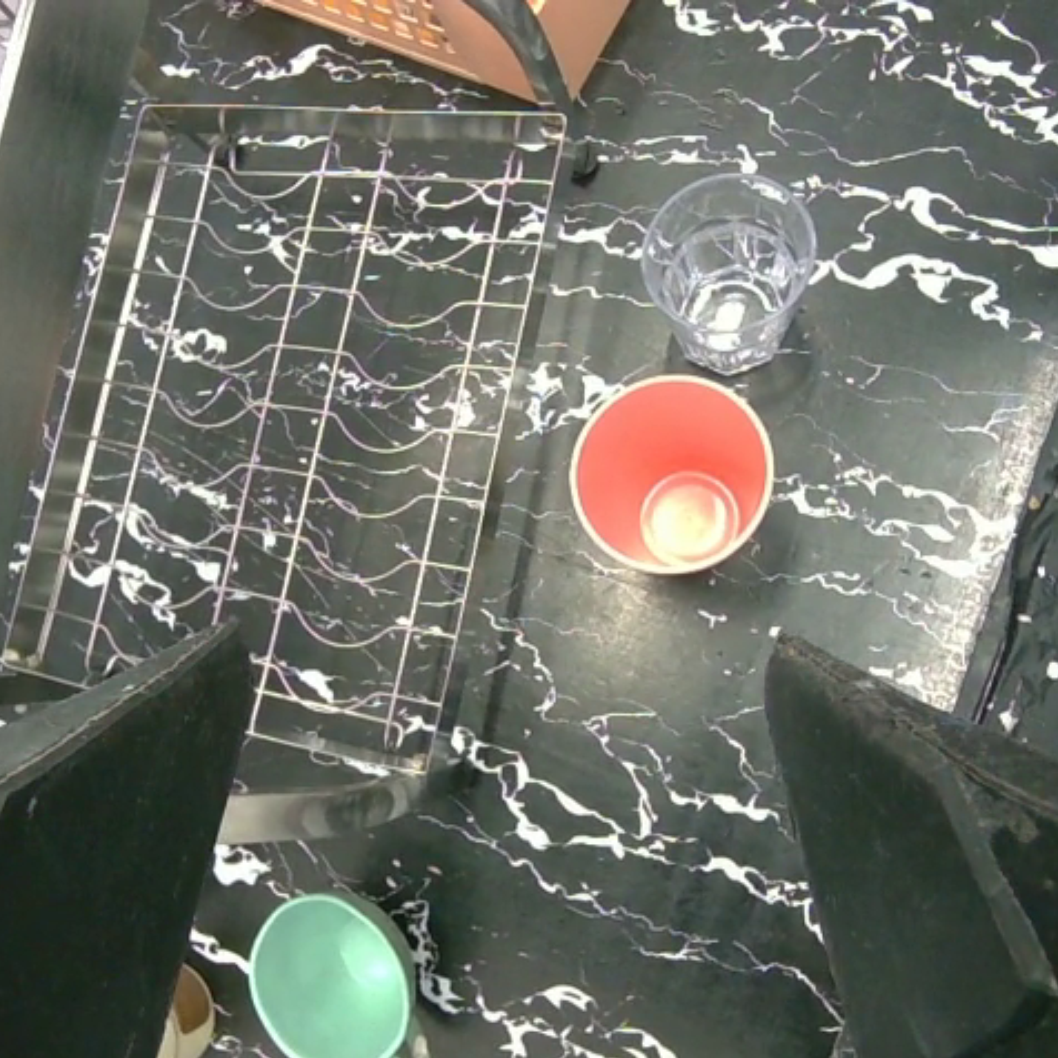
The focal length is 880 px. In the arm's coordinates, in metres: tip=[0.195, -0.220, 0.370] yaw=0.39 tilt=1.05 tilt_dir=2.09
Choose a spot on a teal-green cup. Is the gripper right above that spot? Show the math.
Teal-green cup: pixel (334, 967)
Where the gripper would land: (658, 676)
Offset right in the image ≈ -0.190 m
Offset up in the image ≈ -0.167 m
Image right, in the arm's axes = (cos(yaw), sin(yaw)) = (cos(0.39), sin(0.39)) = (0.925, 0.380)
Image up, in the arm's axes = (-sin(yaw), cos(yaw)) = (-0.380, 0.925)
Move = offset right * image right + offset up * image up = -0.190 * (0.925, 0.380) + (-0.167) * (-0.380, 0.925) = (-0.112, -0.227) m
New position = tip + move = (0.195, -0.220) + (-0.112, -0.227) = (0.083, -0.447) m
Length of the move = sqrt((-0.112)^2 + (-0.227)^2) = 0.253 m
Lined up (within 0.02 m)? 0.253 >= 0.02, so no
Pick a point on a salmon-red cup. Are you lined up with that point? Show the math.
Salmon-red cup: pixel (674, 465)
Where the gripper would land: (658, 676)
Offset right in the image ≈ 0.013 m
Offset up in the image ≈ 0.117 m
Image right, in the arm's axes = (cos(yaw), sin(yaw)) = (cos(0.39), sin(0.39)) = (0.925, 0.380)
Image up, in the arm's axes = (-sin(yaw), cos(yaw)) = (-0.380, 0.925)
Move = offset right * image right + offset up * image up = 0.013 * (0.925, 0.380) + 0.117 * (-0.380, 0.925) = (-0.032, 0.113) m
New position = tip + move = (0.195, -0.220) + (-0.032, 0.113) = (0.163, -0.107) m
Length of the move = sqrt((-0.032)^2 + 0.113^2) = 0.117 m
Lined up (within 0.02 m)? 0.117 >= 0.02, so no
